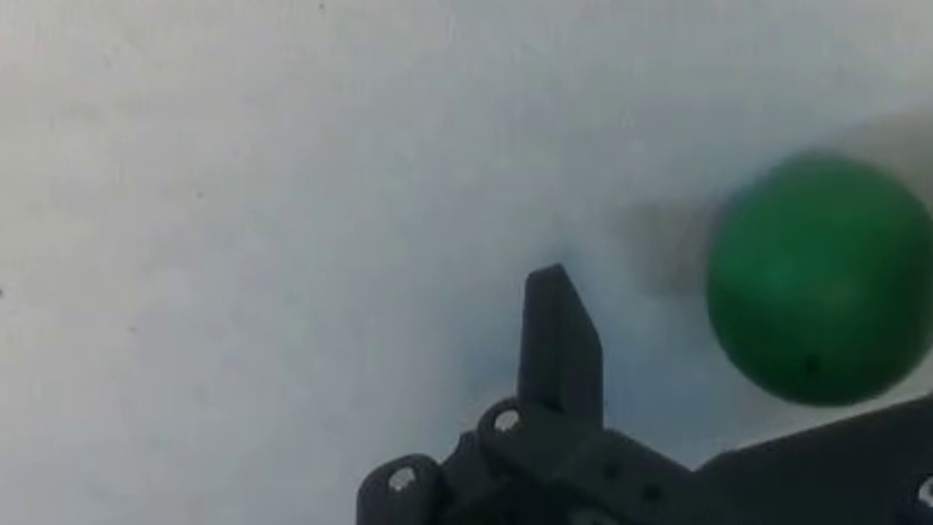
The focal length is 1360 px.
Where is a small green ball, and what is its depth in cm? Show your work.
Position in the image: (828, 279)
Endpoints: (758, 179), (897, 383)
Span in the image = √((897 − 758)² + (383 − 179)²) = 247 px
True span ≈ 4.3 cm
Depth = focal length × true span ÷ span in the image = 1360 × 4.3 ÷ 247 = 23.7 cm
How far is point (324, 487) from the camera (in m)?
0.321
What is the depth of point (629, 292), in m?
0.276
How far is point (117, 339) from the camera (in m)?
0.296
